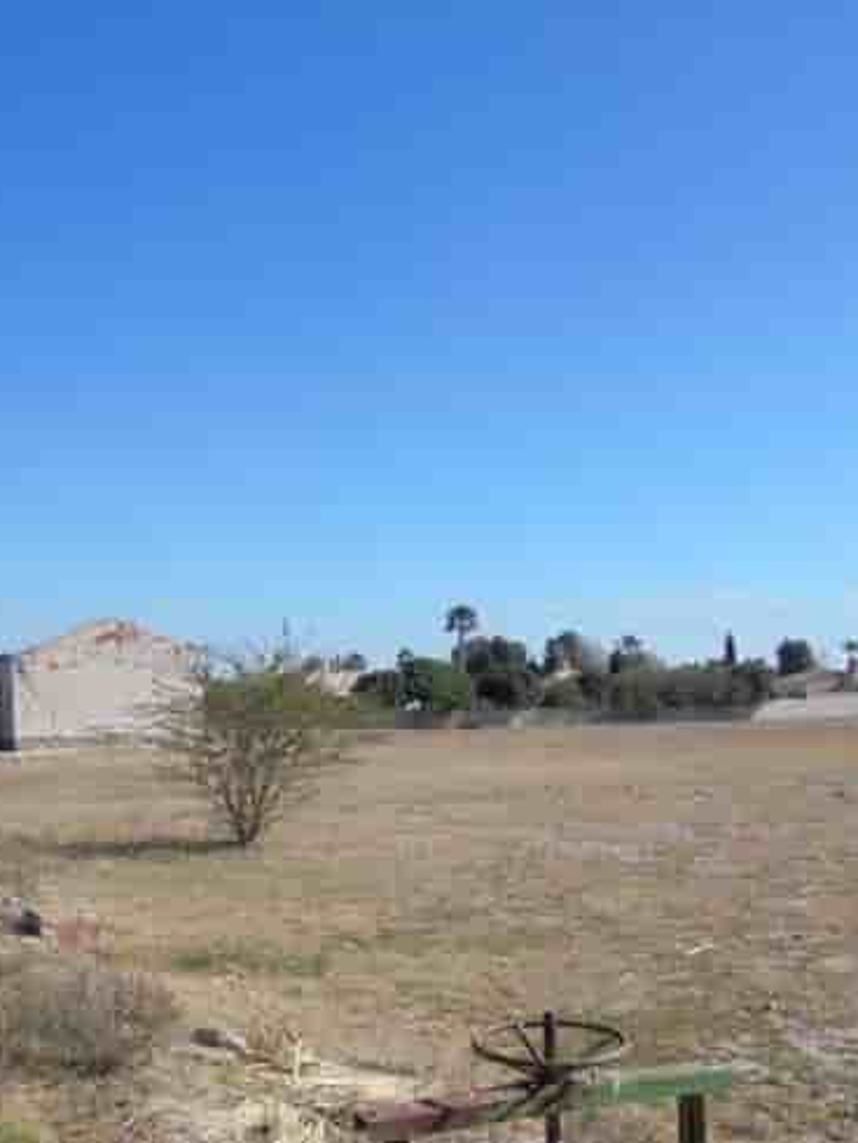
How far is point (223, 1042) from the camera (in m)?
9.156
